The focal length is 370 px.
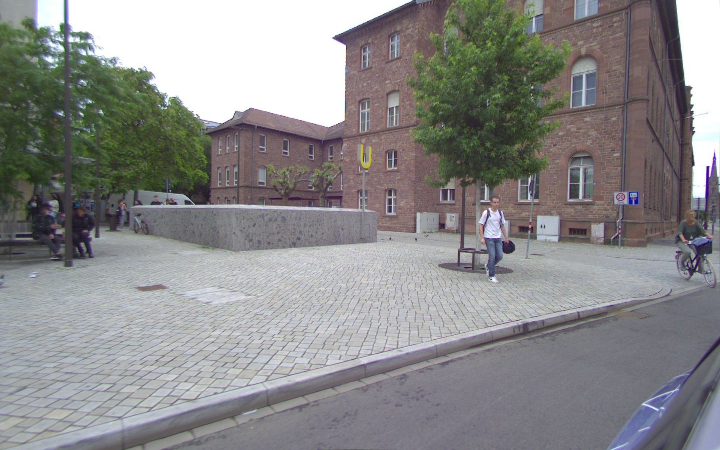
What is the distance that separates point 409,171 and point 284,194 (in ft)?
65.7

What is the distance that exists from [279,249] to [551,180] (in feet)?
54.8

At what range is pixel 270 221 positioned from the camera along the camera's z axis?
44.7 ft

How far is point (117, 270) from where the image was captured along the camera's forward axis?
29.0ft

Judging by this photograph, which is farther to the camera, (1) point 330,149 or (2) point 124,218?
(1) point 330,149

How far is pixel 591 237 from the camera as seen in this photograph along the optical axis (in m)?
20.2

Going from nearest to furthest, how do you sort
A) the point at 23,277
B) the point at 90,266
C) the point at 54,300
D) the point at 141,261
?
1. the point at 54,300
2. the point at 23,277
3. the point at 90,266
4. the point at 141,261

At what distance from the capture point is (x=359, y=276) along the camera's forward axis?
8504 mm

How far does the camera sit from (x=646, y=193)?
71.9 feet

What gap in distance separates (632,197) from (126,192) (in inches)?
1245

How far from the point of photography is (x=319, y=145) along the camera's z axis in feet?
182

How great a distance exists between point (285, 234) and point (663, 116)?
33057mm

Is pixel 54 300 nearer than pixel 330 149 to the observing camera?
Yes

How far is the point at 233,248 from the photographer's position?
41.4 feet

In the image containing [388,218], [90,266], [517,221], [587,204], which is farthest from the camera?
[388,218]

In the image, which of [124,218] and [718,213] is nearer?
[124,218]

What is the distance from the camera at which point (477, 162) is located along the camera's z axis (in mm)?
9538

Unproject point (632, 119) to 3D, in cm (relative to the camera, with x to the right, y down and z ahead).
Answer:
(1401, -490, 1882)

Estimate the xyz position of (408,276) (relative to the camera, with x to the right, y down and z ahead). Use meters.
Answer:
(1.22, 1.24, 8.58)

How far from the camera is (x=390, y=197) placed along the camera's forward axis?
87.9ft

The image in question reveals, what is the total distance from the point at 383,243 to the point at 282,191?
88.4 ft

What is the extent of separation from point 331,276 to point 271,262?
2740 millimetres

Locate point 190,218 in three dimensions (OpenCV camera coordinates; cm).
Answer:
(-658, -7, 1491)
